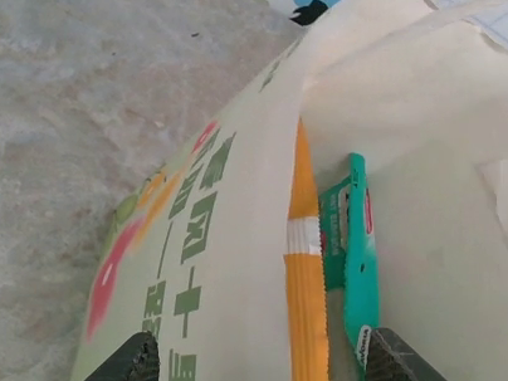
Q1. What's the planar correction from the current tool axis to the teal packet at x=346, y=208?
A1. Move the gripper 5 cm to the right and 7 cm down.

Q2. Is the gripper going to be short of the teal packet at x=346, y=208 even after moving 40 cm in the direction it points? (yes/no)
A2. no

